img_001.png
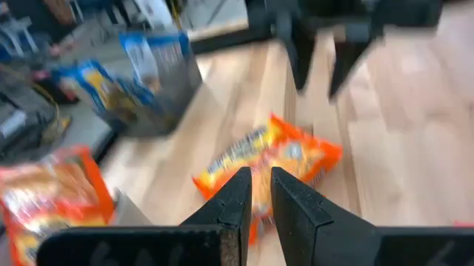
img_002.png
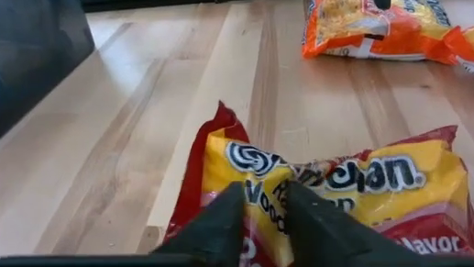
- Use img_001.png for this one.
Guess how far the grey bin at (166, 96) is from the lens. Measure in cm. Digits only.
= 40.0
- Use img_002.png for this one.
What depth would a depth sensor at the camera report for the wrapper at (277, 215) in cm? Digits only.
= 10.0
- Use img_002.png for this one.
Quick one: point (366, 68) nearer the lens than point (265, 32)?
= Yes.
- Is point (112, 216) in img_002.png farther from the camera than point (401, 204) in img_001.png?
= No.
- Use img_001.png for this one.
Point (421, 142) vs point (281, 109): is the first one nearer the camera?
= Yes.
